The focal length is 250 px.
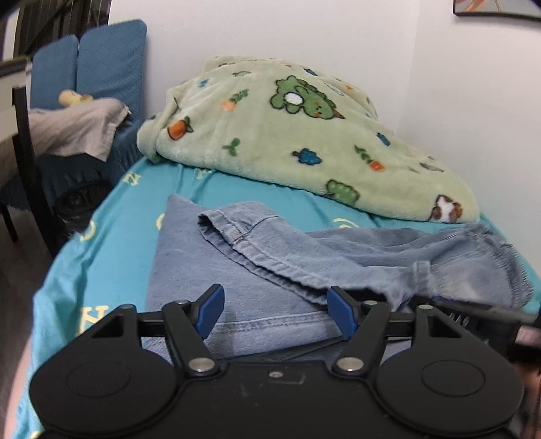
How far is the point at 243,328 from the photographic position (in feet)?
0.521

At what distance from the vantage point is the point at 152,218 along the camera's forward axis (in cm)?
37.2

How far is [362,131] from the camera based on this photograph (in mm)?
572

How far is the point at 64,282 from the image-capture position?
0.684 feet

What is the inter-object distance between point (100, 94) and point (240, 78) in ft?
2.262

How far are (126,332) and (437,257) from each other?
0.388m

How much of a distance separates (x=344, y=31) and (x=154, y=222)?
1093mm

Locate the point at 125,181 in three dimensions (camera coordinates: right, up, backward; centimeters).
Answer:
(-31.7, 10.4, -45.2)

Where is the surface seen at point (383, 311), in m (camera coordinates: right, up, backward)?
(0.043, -0.032, -0.091)

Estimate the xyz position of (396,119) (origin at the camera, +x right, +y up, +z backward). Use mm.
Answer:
(612, 571, -1090)

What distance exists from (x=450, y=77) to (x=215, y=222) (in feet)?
3.493

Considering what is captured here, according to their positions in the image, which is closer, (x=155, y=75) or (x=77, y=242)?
(x=77, y=242)

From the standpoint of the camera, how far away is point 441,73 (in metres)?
0.724

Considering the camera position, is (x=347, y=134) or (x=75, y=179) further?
(x=75, y=179)

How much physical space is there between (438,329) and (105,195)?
90.1 cm

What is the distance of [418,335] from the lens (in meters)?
0.070

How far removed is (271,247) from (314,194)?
282 millimetres

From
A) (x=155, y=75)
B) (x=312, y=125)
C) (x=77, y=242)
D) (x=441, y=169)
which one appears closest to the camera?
(x=77, y=242)

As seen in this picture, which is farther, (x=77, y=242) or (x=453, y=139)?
(x=453, y=139)

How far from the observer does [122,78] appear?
2.471ft

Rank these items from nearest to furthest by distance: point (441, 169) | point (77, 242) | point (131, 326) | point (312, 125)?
point (131, 326)
point (77, 242)
point (312, 125)
point (441, 169)

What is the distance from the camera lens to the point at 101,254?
28.9cm

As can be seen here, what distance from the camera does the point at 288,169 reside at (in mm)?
491
